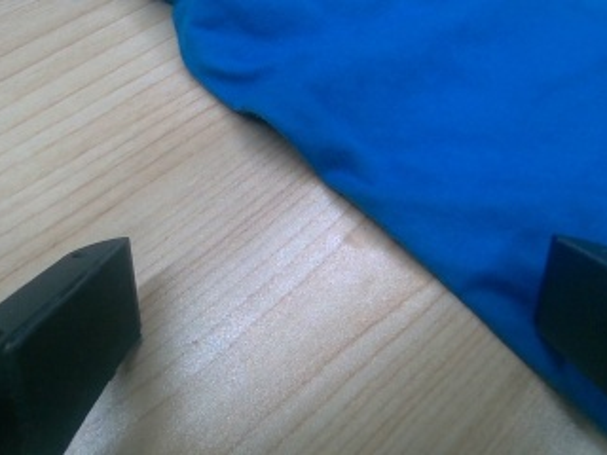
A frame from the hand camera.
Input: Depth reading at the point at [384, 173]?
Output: 11.4 cm from the camera.
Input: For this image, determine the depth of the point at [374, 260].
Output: It's roughly 10.6 cm from the lens.
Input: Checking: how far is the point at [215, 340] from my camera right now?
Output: Looks like 9.6 cm.
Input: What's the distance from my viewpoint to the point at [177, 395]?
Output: Roughly 9.1 cm.
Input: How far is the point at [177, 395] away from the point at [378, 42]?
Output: About 11.5 cm.
